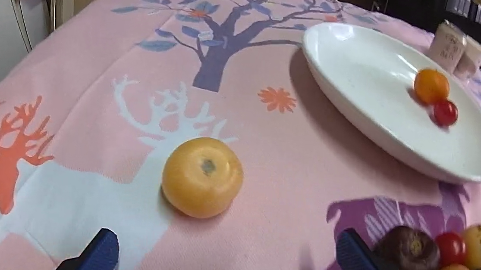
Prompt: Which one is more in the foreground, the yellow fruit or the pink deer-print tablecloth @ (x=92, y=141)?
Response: The yellow fruit

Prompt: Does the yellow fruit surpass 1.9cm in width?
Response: Yep

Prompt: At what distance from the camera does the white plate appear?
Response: Approximately 15.9cm

